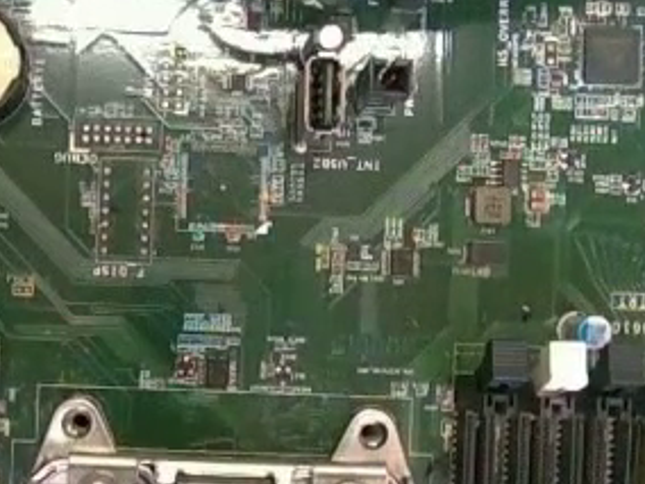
The spot at pixel 137,301 — depth? A rough figure will do.
That's 17 centimetres.
Depth of the spot at pixel 160,448 from the viewer? A rough figure will do.
Its depth is about 17 centimetres.
Let me know whether the spot at pixel 275,273 is farther from the camera than 30 centimetres. True or false?
false
What distance separates the spot at pixel 76,437 from the spot at pixel 137,42? A rough figure will do.
Looks like 8 centimetres.
Estimate the true distance between the spot at pixel 559,164 and the spot at pixel 423,276. A rough figure will do.
Roughly 3 centimetres.
Looking at this photo, what's the depth of the spot at pixel 559,164? A rough figure will do.
About 18 centimetres from the camera.
